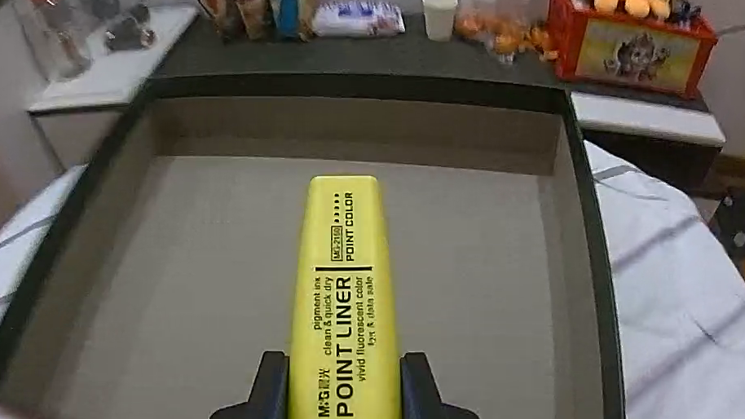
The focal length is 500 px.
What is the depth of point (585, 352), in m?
0.216
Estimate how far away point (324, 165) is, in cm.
32.5
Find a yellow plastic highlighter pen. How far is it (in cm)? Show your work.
Position in the image: (342, 415)
Endpoints: (290, 372), (398, 378)
Span in pixels = √((398 − 290)² + (378 − 372)²) = 108 px
Real span ≈ 2.4 cm
Depth = focal length × real span ÷ span in pixels = 500 × 2.4 ÷ 108 = 11.1 cm
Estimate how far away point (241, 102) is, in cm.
32.0
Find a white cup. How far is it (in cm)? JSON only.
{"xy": [438, 6], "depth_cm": 94.4}
